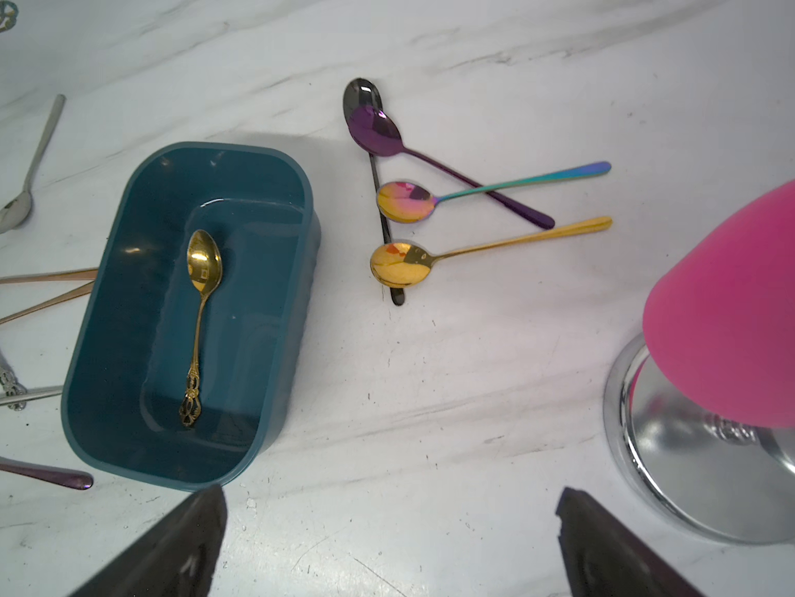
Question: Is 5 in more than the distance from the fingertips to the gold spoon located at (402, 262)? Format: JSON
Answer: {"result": false}

